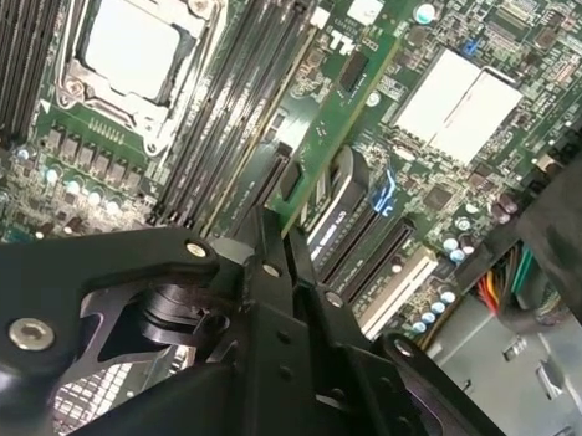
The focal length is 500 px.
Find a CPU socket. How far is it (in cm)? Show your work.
Location: (142, 32)
Edges: (61, 41), (205, 67)
Span in pixels = sqrt((205 - 61)^2 + (67 - 41)^2) = 146 px
Actual span: about 7.9 cm
Distance = focal length * actual span / span in pixels = 500 * 7.9 / 146 = 27.1 cm
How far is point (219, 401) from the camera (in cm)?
8.2
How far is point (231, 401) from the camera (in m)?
0.080
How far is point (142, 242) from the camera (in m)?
0.108
